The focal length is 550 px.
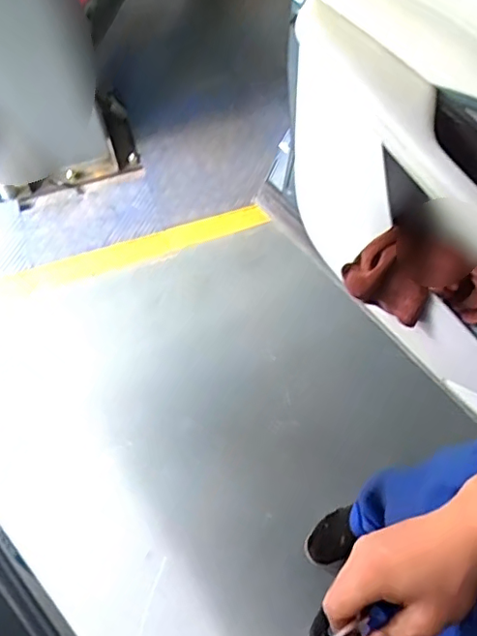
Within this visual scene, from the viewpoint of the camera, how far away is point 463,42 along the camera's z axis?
63.5cm

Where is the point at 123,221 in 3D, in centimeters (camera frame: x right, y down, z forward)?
(-36.4, -30.6, 173.6)

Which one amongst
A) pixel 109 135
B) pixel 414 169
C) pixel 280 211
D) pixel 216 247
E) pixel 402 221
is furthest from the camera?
pixel 109 135

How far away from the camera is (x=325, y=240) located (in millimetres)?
1035

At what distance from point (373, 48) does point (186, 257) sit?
97.5cm

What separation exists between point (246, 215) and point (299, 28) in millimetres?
841

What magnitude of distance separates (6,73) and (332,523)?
166.6 cm

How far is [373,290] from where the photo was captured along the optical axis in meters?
0.88

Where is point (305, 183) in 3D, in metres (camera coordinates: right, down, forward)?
(0.117, -0.235, 0.957)

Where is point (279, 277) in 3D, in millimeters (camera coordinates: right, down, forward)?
(123, -123, 1663)

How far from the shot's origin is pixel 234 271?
1.68 metres

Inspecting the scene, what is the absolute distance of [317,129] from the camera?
83.3 centimetres

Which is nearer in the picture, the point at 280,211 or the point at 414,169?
the point at 414,169

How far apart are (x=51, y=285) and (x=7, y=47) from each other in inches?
30.14

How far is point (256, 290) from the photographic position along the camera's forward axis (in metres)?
1.72

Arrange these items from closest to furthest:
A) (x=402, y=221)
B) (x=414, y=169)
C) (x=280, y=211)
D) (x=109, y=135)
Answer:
(x=414, y=169) < (x=402, y=221) < (x=280, y=211) < (x=109, y=135)

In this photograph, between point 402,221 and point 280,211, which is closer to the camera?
point 402,221

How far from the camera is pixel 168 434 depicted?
5.033 feet

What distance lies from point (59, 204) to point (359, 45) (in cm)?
122.9

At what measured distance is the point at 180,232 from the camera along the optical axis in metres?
1.65

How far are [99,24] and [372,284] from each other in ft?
4.48

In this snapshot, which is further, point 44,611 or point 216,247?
point 216,247

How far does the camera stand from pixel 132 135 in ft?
6.13
